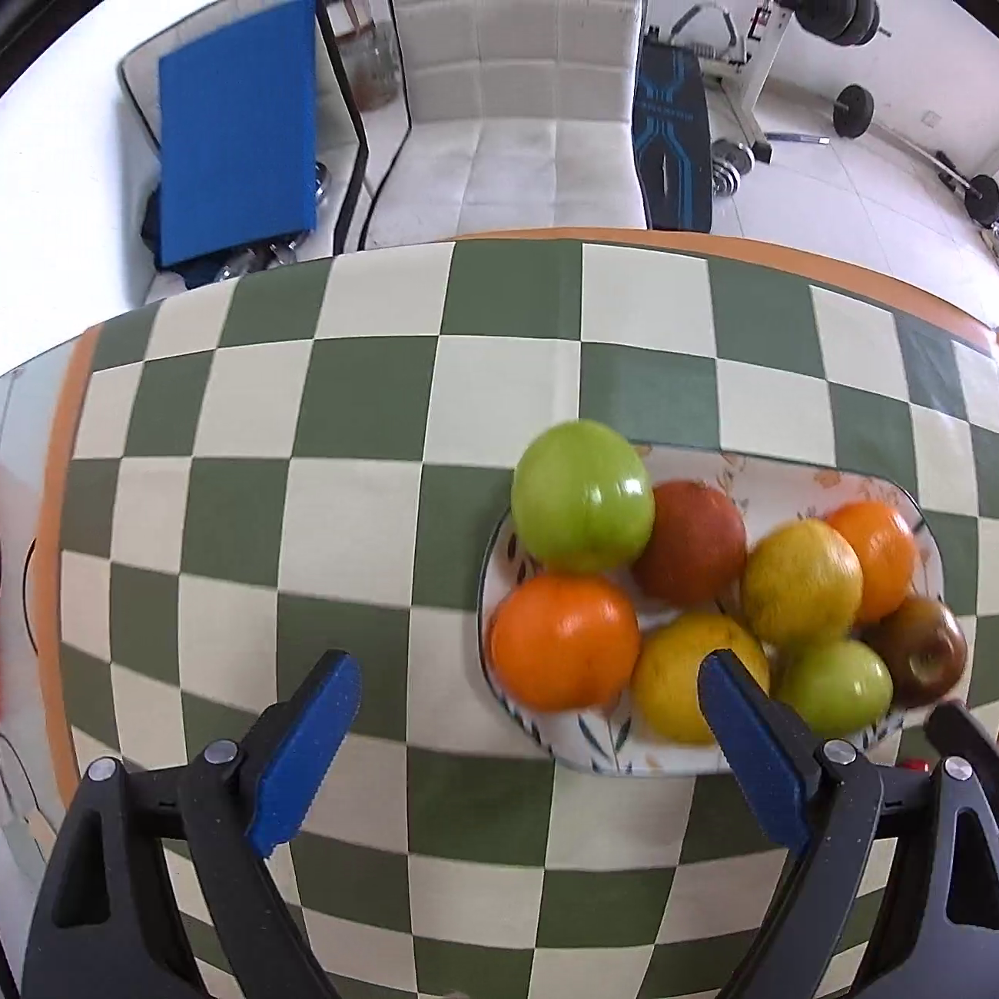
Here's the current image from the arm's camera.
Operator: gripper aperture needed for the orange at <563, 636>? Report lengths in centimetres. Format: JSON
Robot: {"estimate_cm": 6.2}
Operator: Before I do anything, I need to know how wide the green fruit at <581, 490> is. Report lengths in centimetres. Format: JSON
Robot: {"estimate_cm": 5.4}
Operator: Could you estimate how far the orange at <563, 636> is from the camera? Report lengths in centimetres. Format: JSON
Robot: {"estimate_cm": 17.5}
